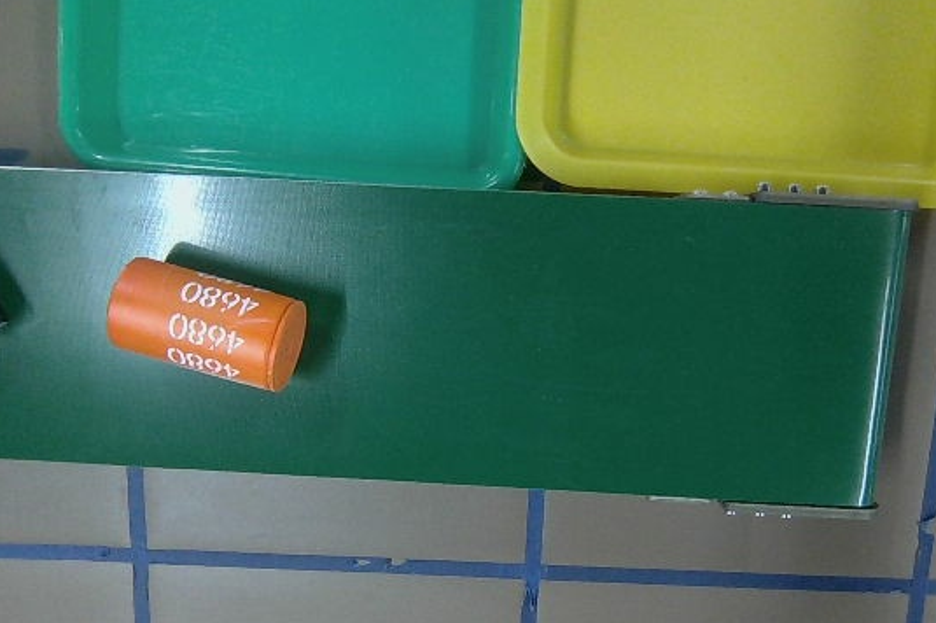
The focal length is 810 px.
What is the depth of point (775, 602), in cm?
50.9
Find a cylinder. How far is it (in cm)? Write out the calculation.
Position in the image: (196, 321)
Opposite edges: (111, 297), (300, 349)
Size in pixels = √((300 - 111)² + (349 - 297)²) = 196 px
Physical size ≈ 9.1 cm
Distance = focal length · physical size / size in pixels = 810 · 9.1 / 196 = 37.6 cm
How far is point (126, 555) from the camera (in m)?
0.511
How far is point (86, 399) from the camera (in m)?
0.418
